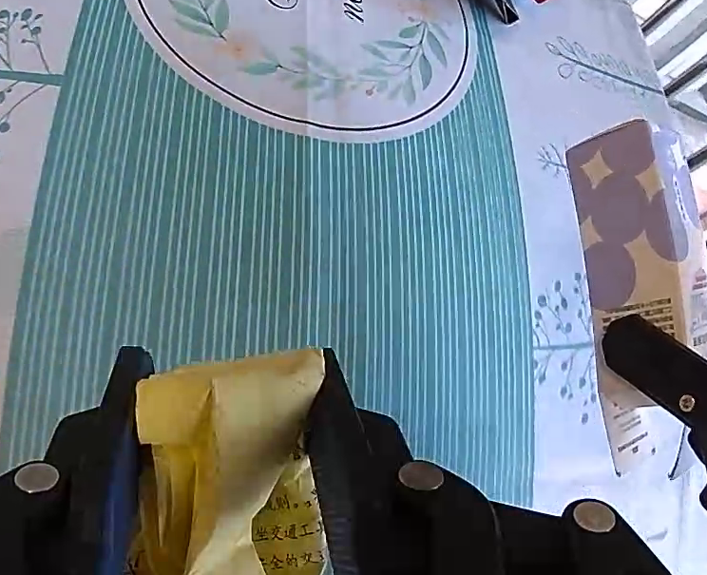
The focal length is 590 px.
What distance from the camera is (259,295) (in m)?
0.223

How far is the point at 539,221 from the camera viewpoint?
11.24 inches

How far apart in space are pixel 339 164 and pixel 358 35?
0.076 metres

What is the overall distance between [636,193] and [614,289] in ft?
0.097

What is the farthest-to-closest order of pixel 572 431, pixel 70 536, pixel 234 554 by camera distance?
pixel 572 431 → pixel 234 554 → pixel 70 536

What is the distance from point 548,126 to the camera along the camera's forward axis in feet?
1.008

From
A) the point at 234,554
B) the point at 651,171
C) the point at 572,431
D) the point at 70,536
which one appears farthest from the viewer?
the point at 572,431

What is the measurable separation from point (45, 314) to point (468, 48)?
0.251 metres

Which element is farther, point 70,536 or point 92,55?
point 92,55

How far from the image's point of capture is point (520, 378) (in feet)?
0.848

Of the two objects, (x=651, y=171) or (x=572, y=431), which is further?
(x=572, y=431)

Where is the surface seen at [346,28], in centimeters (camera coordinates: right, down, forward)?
(0.0, -12.7, 27.3)

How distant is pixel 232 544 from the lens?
98 mm

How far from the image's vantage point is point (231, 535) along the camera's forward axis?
97 millimetres

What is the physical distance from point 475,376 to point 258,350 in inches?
3.76

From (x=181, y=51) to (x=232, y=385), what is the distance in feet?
0.627

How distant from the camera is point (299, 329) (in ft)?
0.739

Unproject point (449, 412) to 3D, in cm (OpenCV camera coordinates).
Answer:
(4.1, 5.2, 24.1)

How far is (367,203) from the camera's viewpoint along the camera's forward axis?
0.823 ft

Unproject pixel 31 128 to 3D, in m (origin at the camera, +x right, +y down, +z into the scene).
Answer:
(-0.128, -0.063, 0.204)

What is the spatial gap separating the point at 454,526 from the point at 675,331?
11.9 centimetres

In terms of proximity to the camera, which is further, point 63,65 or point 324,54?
point 324,54

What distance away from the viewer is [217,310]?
0.216 m
